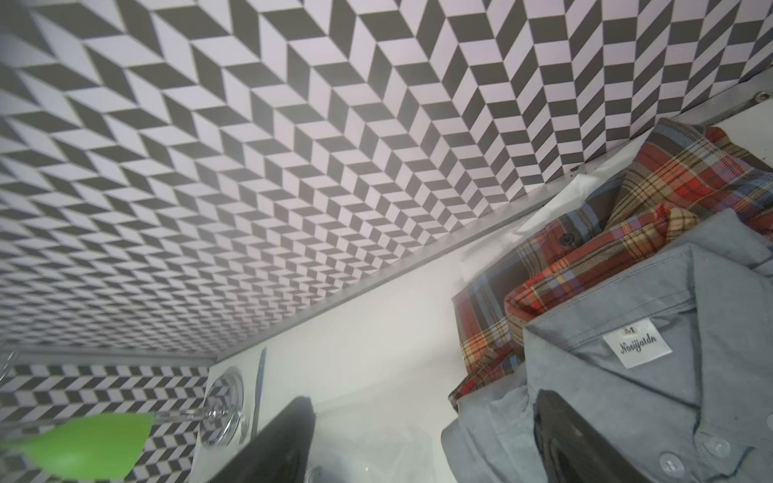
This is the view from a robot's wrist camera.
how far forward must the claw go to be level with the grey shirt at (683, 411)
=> 4.6 centimeters
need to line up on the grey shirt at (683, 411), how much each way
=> right: 17.6 centimeters; down: 7.2 centimeters
